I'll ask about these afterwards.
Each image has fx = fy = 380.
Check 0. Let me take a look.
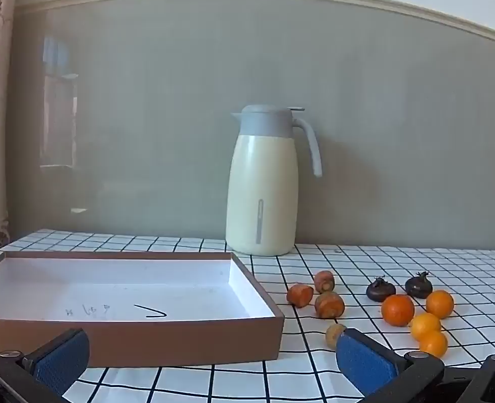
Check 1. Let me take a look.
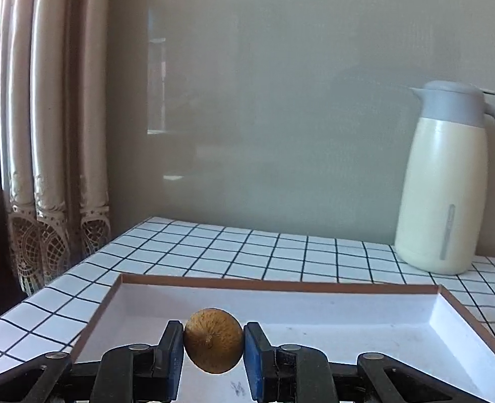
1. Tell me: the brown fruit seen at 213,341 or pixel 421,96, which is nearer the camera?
the brown fruit seen at 213,341
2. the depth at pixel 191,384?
0.259 m
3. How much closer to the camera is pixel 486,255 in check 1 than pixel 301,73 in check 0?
0.183 m
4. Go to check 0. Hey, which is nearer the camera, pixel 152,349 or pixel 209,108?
pixel 152,349
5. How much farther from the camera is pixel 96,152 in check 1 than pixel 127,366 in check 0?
0.332 m
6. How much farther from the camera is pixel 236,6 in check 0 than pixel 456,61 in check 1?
0.210 m
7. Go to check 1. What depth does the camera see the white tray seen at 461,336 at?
0.297 m
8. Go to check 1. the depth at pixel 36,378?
0.075 m
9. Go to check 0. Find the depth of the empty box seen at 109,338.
0.291 m
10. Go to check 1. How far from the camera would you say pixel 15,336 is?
0.287 m
